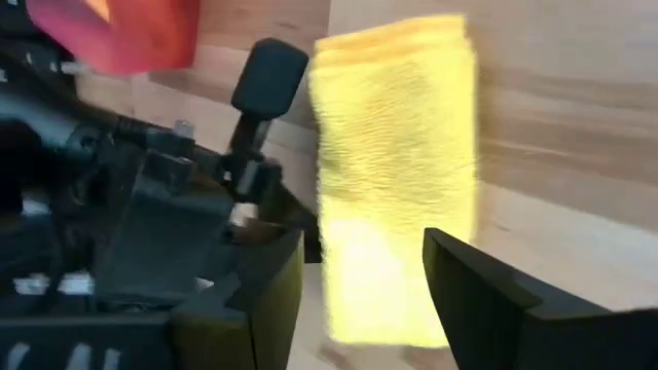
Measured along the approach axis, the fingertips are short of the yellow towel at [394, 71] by 5.9 cm.
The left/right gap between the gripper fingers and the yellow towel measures 1.5 cm right.
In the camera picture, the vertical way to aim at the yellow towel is up.
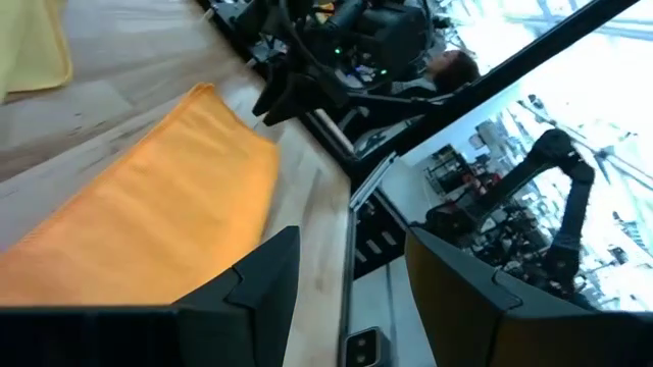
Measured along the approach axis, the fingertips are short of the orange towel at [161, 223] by 14.8 cm.
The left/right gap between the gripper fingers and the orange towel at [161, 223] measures 14.9 cm left.
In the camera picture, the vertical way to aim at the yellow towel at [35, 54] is up.
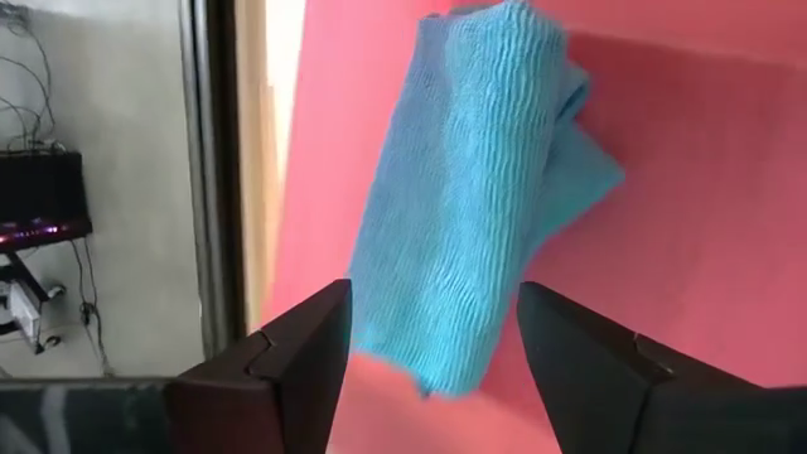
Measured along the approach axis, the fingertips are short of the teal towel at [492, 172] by 2.8 cm.
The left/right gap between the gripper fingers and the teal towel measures 1.6 cm right.
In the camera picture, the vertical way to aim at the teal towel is up.
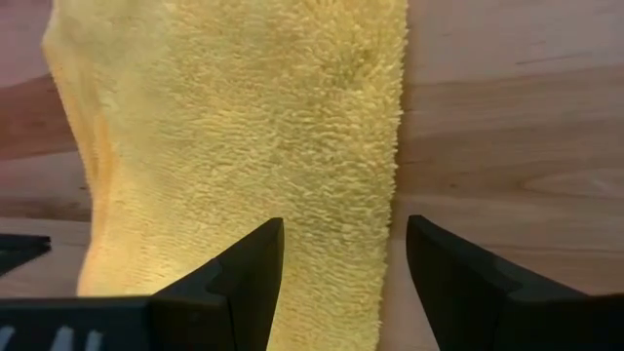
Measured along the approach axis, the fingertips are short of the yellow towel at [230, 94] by 2.9 cm.
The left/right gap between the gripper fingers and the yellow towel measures 4.4 cm left.
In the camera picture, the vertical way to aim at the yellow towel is up.
